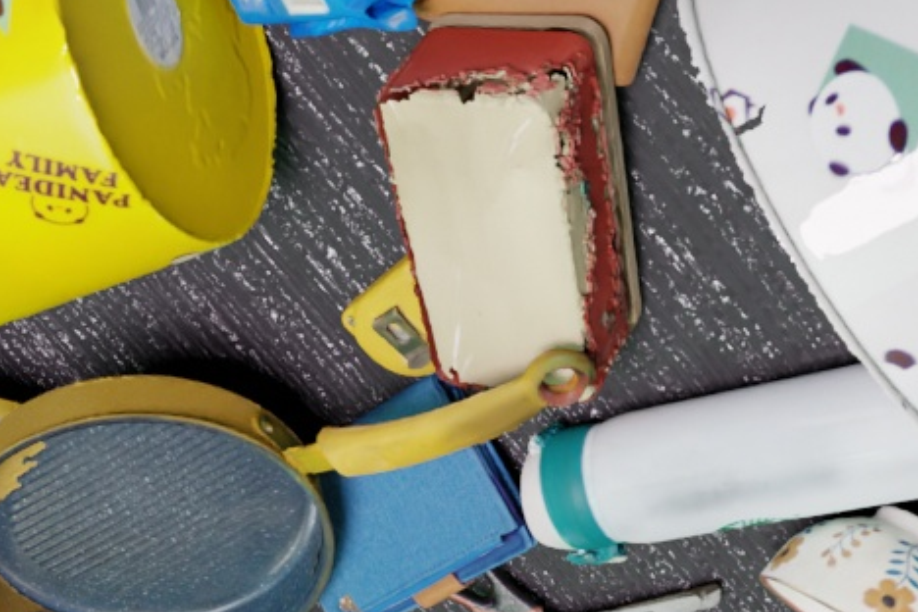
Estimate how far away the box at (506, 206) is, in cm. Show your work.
Endpoints: (448, 25), (494, 387)
Physical size ≈ 16.2 cm
Apparent size = sqrt((494 - 448)^2 + (387 - 25)^2) = 365 px
Focal length ≈ 1800 px
Distance from the camera = focal length * physical size / apparent size = 1800 * 16.2 / 365 = 79.9 cm
